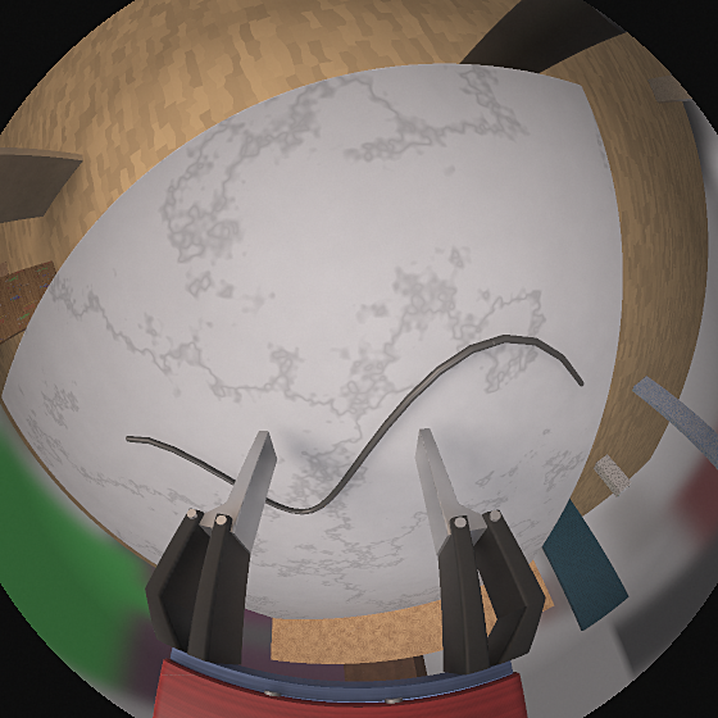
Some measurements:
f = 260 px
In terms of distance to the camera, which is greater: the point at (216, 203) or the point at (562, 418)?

The point at (562, 418) is deeper.

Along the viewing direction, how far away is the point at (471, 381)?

It's about 14.6 cm away.

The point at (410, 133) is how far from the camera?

Its depth is about 8.7 cm.

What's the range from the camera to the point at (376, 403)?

That's 14.6 cm.

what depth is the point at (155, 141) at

Its depth is about 57.4 cm.

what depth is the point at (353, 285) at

Around 11.7 cm.

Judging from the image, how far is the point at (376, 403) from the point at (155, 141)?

My estimate is 131.2 cm.

